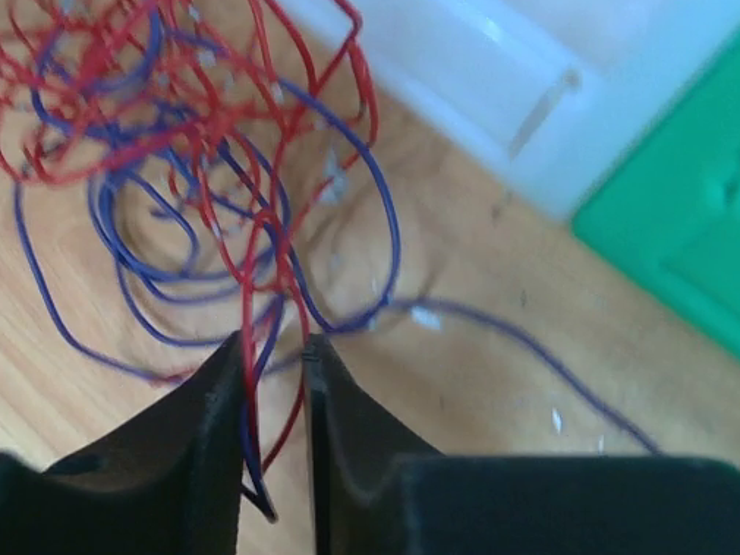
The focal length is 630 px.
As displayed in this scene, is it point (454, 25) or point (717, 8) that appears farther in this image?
point (454, 25)

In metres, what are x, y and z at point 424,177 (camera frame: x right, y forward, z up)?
(0.013, 0.159, 0.025)

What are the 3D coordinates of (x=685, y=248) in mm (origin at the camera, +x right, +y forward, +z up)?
(53, 112, 5)

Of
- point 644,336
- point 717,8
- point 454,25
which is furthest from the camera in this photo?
point 644,336

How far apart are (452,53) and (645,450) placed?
9.8 centimetres

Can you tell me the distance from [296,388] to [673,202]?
0.319 feet

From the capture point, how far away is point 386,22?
122mm

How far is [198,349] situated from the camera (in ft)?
0.55

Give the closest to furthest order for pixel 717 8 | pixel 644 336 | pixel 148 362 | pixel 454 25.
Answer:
pixel 717 8, pixel 454 25, pixel 644 336, pixel 148 362

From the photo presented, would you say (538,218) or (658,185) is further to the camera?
(538,218)

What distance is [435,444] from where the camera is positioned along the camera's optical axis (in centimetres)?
15.6

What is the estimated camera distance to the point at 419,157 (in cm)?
15.9

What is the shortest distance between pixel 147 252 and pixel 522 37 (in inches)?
4.41

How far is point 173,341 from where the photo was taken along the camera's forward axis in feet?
0.55

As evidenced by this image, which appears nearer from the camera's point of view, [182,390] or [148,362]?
[182,390]

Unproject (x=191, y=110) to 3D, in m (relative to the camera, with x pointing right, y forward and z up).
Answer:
(-0.049, 0.166, 0.045)

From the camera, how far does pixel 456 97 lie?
0.402ft

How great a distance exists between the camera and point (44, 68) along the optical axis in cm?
17.7

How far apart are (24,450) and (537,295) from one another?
150mm

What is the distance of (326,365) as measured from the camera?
0.12 metres

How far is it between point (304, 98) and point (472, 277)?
6.2 centimetres

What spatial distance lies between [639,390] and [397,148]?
0.08m

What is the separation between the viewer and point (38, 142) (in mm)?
177
